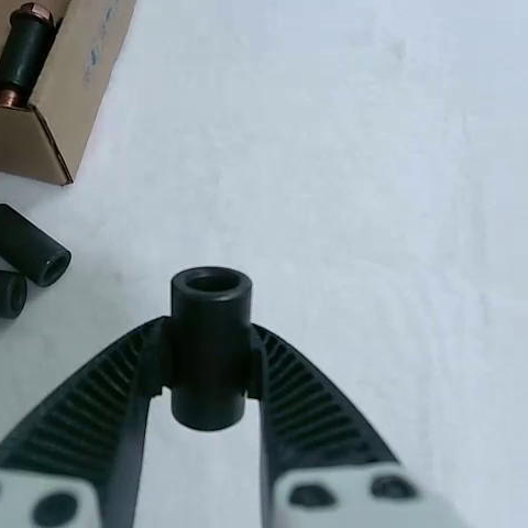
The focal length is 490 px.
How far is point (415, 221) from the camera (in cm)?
21.9
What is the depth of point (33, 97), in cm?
17.0
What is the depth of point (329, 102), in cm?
23.9
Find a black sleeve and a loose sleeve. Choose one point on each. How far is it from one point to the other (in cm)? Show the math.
Black sleeve: at (209, 298), depth ~ 11.6 cm
Loose sleeve: at (21, 241), depth ~ 19.1 cm
Difference in the image plane ~ 7.6 cm
Depth difference = 19.1 - 11.6 = 7.5 cm
Distance = sqrt(difference in the image plane**2 + depth difference**2) = sqrt(7.6**2 + 7.5**2) = 10.7 cm
